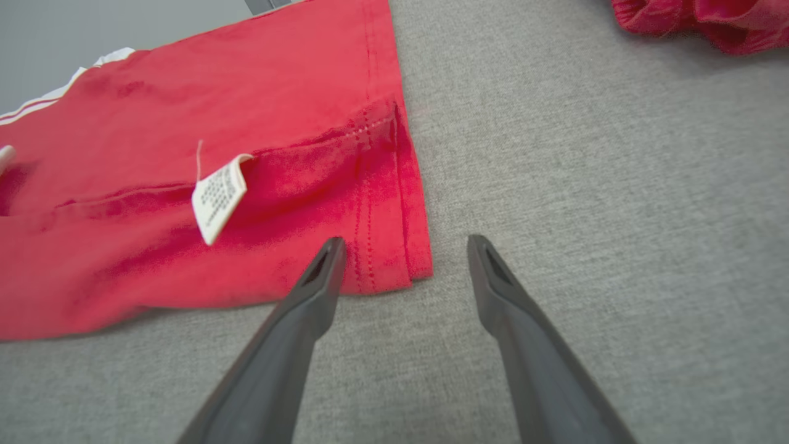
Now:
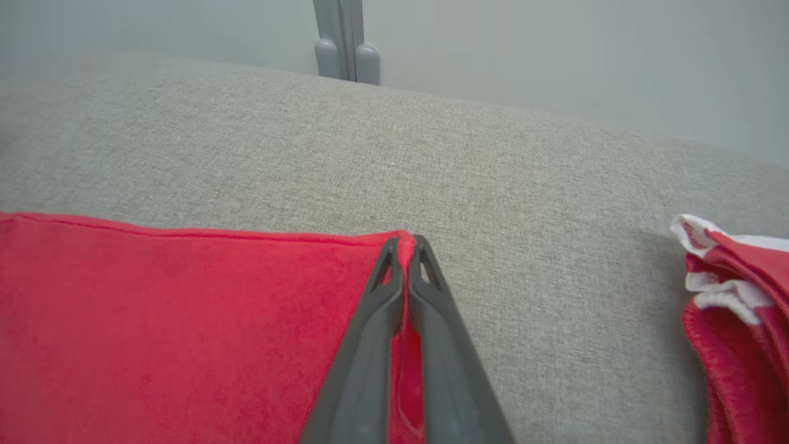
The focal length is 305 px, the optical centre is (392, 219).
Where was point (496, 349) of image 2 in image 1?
[442, 36]
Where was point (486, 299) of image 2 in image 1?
[426, 22]
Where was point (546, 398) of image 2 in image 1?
[487, 40]
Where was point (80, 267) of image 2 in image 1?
[146, 122]
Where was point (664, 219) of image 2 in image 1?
out of view
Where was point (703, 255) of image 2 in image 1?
out of view
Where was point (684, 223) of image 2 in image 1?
out of view
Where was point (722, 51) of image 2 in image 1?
out of view
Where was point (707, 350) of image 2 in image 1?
out of view
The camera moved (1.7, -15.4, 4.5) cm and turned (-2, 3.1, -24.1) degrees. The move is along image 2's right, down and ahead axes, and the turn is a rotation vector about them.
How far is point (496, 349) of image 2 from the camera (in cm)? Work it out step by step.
Same point in image 1: (442, 36)
Lens distortion: small
Without the rotation = (442, 36) rotated by (2, -3.1, 24.1) degrees = (499, 58)
Parallax in y = 58 − 349 = -291 px
Pixels from centre = 58 − 219 = -161 px
Depth = (focal length × move down − pixels from centre × move ahead) ÷ parallax = (305 × (-15.4) − (-161) × 4.5) ÷ (-291) = (-4697 − (-724.5)) ÷ (-291) = -3972.5 ÷ (-291) = 13.7 cm
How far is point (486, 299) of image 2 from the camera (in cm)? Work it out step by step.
Same point in image 1: (426, 22)
Lens distortion: small
Without the rotation = (426, 22) rotated by (2, -3.1, 24.1) degrees = (491, 38)
Parallax in y = 38 − 299 = -261 px
Pixels from centre = 38 − 219 = -181 px
Depth = (focal length × move down − pixels from centre × move ahead) ÷ parallax = (305 × (-15.4) − (-181) × 4.5) ÷ (-261) = (-4697 − (-814.5)) ÷ (-261) = -3882.5 ÷ (-261) = 14.9 cm
